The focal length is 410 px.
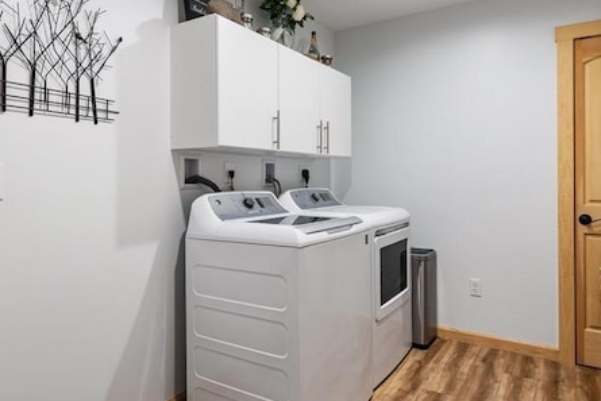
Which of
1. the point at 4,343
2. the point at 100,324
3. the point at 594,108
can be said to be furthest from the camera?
the point at 594,108

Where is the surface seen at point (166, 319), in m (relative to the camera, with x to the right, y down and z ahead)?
(-0.64, 0.57, 2.09)

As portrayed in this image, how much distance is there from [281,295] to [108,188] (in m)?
0.86

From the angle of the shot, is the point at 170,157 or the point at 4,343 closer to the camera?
the point at 4,343

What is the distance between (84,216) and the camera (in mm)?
1727

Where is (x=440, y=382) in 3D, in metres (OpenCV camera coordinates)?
(0.81, 1.04, 2.37)

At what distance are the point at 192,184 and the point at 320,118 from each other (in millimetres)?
932

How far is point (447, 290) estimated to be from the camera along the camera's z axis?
297cm

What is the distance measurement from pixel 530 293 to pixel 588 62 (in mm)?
1525

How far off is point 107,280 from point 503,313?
7.96 feet

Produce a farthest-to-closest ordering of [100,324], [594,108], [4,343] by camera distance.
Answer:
1. [594,108]
2. [100,324]
3. [4,343]

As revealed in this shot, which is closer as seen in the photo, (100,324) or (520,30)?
(100,324)

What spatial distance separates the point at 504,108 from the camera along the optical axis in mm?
2688

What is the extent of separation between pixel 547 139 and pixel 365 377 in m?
1.86

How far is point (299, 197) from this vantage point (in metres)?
2.68

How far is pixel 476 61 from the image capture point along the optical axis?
277 cm

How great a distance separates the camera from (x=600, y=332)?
2468 millimetres

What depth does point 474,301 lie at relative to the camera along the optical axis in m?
2.87

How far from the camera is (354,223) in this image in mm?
2049

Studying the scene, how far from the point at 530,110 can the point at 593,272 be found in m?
1.10

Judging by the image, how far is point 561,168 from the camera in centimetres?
250

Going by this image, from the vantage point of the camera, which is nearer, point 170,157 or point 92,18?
point 92,18

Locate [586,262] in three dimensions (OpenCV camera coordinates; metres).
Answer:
(1.80, 0.39, 2.50)
